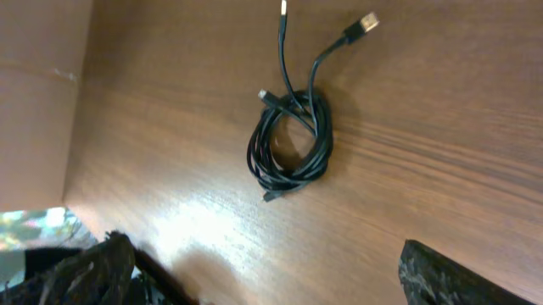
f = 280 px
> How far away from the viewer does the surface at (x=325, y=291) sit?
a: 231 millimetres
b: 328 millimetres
b
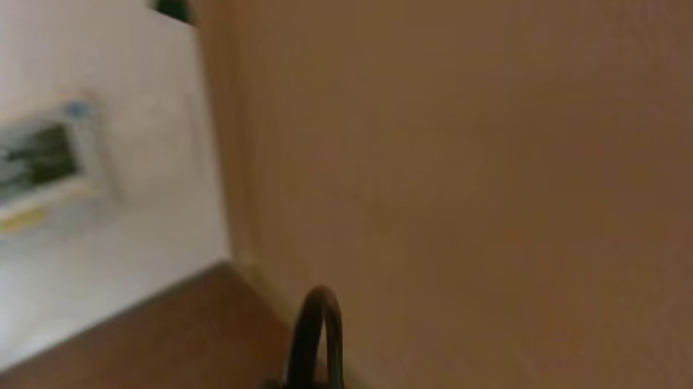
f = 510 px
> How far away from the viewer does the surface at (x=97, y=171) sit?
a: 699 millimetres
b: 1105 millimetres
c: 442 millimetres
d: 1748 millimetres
c
